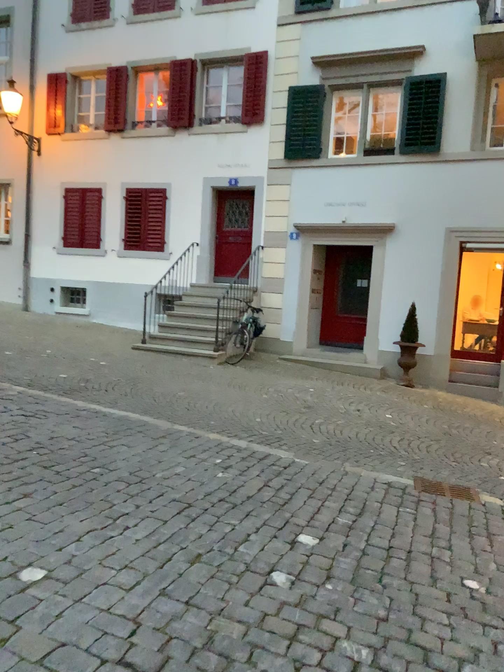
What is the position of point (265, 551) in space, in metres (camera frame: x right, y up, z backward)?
(0.08, -1.24, -3.10)

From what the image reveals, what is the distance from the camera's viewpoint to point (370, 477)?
4.90 meters

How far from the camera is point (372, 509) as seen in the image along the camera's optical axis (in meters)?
4.09

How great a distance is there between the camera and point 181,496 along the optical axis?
379 cm

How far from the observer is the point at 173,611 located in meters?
2.36

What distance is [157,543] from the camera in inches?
118

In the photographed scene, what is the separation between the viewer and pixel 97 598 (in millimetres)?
2375

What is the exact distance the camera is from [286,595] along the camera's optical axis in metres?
2.63

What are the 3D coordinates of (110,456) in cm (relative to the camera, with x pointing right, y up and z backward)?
(-111, -101, -439)

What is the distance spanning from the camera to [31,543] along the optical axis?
279 cm

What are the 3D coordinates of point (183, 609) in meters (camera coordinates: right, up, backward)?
(-0.29, -1.21, -2.39)

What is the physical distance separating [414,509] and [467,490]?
82 centimetres

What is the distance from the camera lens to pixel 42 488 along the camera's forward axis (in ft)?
11.6

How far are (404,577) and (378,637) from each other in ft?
2.20
